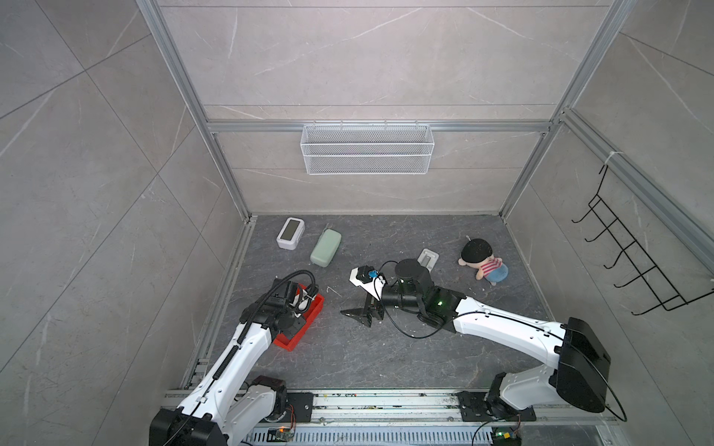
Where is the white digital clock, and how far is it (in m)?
(292, 230), 1.116 m
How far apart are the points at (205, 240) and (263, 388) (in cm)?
57.4
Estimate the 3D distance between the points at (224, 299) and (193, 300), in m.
0.107
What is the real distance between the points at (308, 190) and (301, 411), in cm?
81.4
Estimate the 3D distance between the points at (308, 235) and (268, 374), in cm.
54.7
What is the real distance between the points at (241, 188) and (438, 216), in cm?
87.6
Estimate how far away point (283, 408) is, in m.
0.683
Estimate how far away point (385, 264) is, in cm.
61.6
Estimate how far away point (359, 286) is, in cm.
61.3
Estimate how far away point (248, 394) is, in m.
0.604
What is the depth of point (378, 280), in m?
0.614
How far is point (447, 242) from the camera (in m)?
1.131
